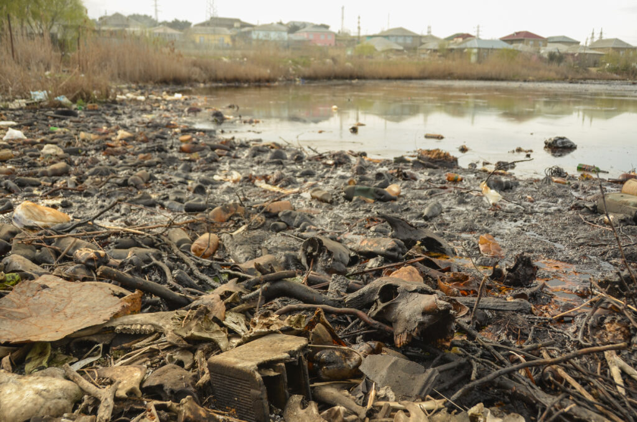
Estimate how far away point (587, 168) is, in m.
4.977
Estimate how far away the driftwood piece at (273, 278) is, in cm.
194.7
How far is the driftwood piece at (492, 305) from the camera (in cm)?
191.1
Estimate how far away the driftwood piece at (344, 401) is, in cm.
131.9
